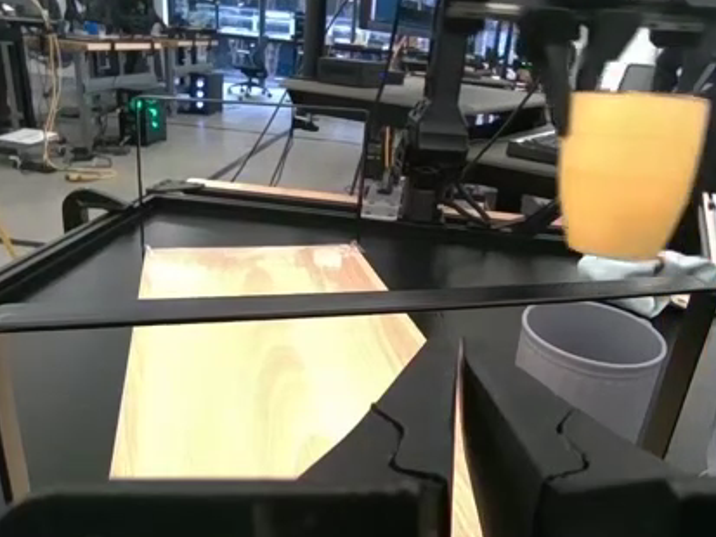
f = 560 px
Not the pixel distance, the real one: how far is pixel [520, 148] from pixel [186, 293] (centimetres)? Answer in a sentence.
It's about 74.0 centimetres.
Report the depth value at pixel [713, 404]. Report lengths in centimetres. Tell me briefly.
Somewhere near 42.5 centimetres.
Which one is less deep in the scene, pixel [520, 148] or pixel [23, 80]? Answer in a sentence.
Pixel [520, 148] is in front.
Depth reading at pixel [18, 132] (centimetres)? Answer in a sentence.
Pixel [18, 132] sits about 402.6 centimetres away.
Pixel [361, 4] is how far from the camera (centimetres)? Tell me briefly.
108.9 centimetres.
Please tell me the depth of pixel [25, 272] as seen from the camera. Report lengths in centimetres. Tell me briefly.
Close to 55.0 centimetres.
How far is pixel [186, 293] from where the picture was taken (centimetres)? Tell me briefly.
Maybe 44.8 centimetres.
